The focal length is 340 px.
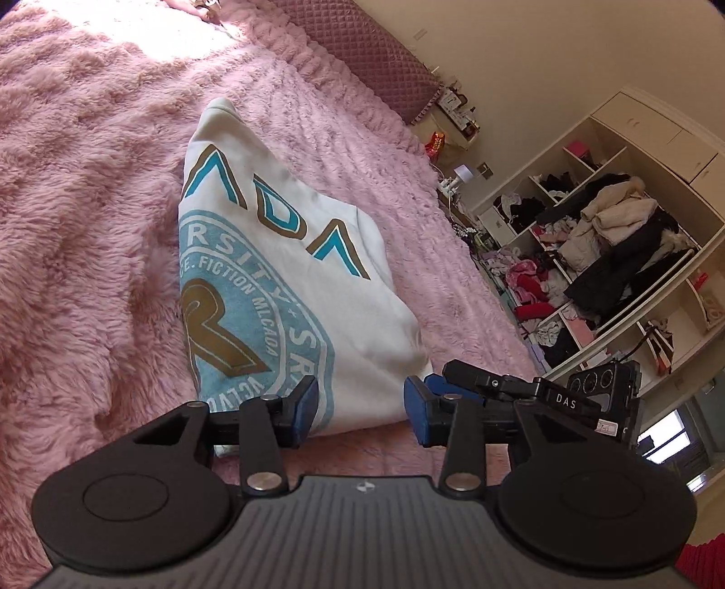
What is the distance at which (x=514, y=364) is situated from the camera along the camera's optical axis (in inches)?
26.72

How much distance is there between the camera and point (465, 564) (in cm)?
4.0

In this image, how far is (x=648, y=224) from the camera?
1624 mm

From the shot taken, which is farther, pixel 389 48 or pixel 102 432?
pixel 389 48

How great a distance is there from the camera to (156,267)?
19.4 centimetres

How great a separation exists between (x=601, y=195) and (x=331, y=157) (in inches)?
89.28

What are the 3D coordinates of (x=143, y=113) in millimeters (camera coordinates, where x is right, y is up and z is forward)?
(-228, 195, 251)

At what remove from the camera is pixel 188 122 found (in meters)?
0.316

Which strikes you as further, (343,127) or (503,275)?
(503,275)

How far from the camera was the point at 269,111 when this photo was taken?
56.3 cm

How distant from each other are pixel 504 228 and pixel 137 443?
2.947 m

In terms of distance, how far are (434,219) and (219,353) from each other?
3.226ft

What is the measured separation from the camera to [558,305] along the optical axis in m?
2.019

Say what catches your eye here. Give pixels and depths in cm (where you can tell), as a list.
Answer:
- white sweatshirt [290,281]
- quilted headboard [376,59]: 161.1 cm
- pink fluffy blanket [91,204]: 17.0 cm

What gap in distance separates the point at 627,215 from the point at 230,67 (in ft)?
7.827

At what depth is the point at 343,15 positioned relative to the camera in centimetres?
140.2

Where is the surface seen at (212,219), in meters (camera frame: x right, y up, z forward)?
(-0.101, 0.056, 0.203)

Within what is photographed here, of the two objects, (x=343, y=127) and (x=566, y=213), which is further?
(x=566, y=213)
